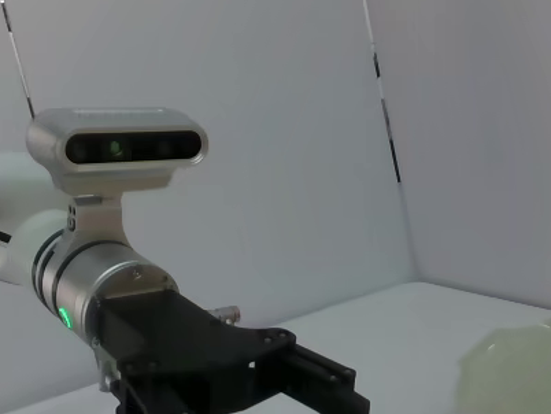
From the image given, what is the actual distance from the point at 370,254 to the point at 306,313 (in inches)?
4.26

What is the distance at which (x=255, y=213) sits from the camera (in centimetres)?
95.5

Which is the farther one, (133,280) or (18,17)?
(18,17)

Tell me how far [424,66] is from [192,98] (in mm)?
254

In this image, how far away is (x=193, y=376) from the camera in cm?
35.3

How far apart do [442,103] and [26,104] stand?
43.5cm

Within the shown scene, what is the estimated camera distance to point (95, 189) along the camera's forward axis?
441 millimetres

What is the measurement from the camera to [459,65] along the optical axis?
33.68 inches

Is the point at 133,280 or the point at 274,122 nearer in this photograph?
the point at 133,280

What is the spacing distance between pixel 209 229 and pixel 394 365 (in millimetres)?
284

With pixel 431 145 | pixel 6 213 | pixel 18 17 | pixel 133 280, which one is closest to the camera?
pixel 133 280

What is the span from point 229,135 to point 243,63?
8.1 cm

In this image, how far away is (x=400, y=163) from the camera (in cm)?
100.4

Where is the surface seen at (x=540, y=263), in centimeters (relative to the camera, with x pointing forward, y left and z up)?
(81.8, -25.6, -5.5)

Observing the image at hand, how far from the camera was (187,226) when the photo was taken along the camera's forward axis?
3.034 feet

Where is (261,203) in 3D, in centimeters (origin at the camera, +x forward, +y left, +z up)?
(95.6, 1.7, 0.4)

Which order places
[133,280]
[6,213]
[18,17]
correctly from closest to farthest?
1. [133,280]
2. [6,213]
3. [18,17]

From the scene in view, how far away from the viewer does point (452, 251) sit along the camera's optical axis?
95.2cm

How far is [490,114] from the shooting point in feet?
2.73

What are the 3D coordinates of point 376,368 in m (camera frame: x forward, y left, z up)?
(0.752, -0.091, -0.146)

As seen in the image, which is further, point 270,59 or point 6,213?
point 270,59

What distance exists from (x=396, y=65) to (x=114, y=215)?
56.8 centimetres

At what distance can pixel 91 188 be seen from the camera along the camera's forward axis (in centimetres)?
43.9
